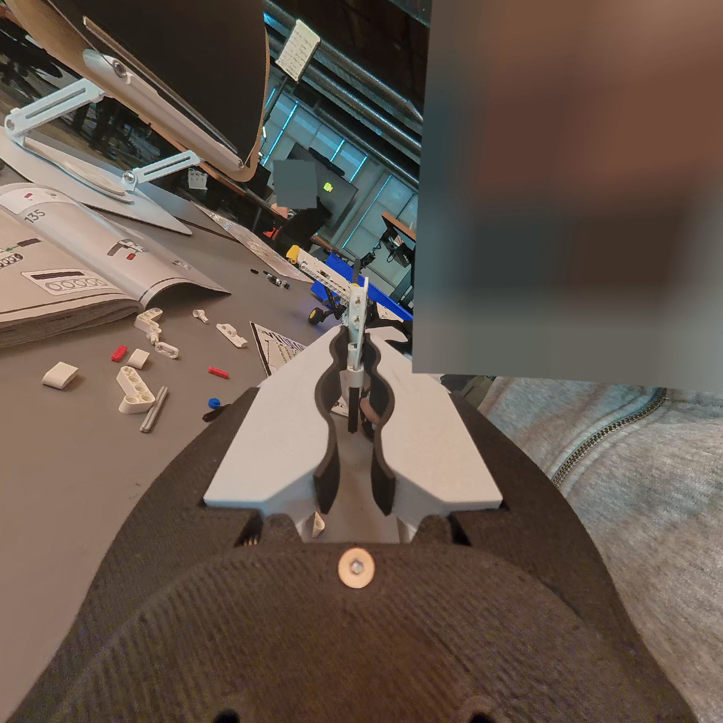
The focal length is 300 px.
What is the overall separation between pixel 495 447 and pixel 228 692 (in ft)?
0.22

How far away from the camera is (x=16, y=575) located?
95mm

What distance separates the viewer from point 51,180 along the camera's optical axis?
33.4 cm

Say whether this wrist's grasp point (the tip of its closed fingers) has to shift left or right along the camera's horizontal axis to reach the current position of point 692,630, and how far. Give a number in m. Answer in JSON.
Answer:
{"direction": "right", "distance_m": 0.160}

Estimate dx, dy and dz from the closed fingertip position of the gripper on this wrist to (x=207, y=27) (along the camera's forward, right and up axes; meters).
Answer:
(0.214, -0.186, 0.389)

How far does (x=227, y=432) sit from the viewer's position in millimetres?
80

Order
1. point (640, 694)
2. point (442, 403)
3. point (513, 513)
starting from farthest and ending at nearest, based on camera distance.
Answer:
point (442, 403)
point (513, 513)
point (640, 694)

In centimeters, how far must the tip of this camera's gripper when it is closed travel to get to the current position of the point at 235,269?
44.8

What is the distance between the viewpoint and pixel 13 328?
153 millimetres

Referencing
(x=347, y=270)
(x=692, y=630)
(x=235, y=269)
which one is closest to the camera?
(x=692, y=630)

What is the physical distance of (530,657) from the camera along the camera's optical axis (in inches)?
1.62

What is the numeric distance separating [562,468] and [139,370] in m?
0.31

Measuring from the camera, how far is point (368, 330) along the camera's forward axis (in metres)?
0.26

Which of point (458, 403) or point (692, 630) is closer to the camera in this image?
point (458, 403)

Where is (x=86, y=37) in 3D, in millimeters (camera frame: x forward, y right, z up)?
(259, -235, 277)

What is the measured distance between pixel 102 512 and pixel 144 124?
5776 mm

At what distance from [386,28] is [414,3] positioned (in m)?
1.73

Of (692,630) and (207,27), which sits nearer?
(692,630)

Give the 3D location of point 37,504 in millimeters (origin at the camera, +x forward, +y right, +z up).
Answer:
(112, -120, -53)

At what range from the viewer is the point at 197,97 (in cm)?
37.5

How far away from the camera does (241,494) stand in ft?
0.21

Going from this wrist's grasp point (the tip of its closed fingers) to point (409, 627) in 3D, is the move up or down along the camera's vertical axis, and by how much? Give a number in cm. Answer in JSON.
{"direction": "down", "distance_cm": 5.3}

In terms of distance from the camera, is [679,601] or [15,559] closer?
[15,559]

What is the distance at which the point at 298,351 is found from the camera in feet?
1.30

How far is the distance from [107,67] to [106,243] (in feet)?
0.58

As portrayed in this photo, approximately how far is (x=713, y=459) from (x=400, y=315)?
55.8 cm

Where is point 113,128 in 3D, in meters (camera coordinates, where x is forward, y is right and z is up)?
(3.817, -3.121, 2.926)
